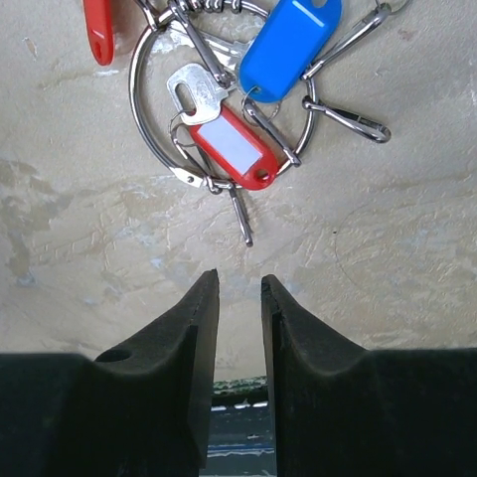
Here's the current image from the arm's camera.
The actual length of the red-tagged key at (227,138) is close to 3.9 cm.
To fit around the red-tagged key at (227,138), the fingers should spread 2.2 cm.
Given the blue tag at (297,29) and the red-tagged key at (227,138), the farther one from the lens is the red-tagged key.
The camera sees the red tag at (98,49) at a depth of 16.3 cm.
